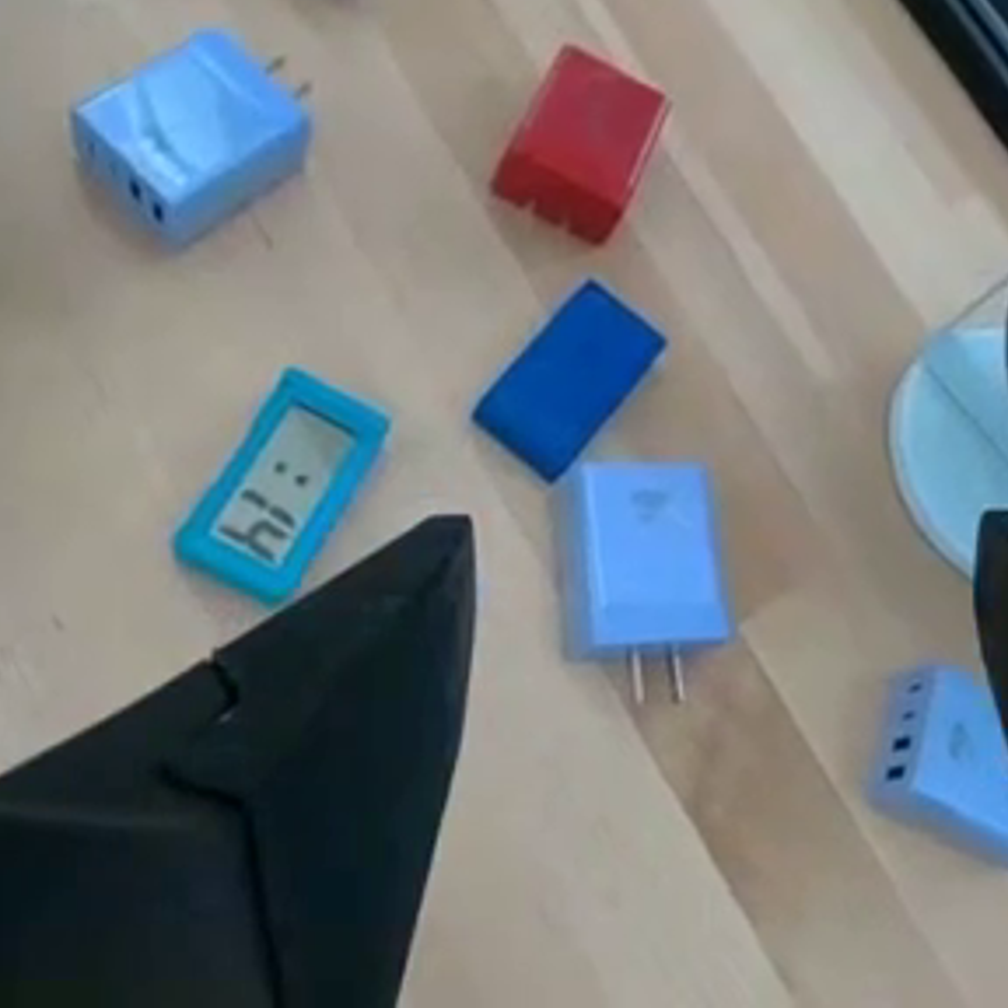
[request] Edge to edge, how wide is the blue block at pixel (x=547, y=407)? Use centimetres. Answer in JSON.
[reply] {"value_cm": 3.5}
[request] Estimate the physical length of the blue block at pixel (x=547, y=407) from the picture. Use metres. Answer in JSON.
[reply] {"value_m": 0.063}
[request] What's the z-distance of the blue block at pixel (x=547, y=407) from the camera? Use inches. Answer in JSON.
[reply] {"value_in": 14.1}
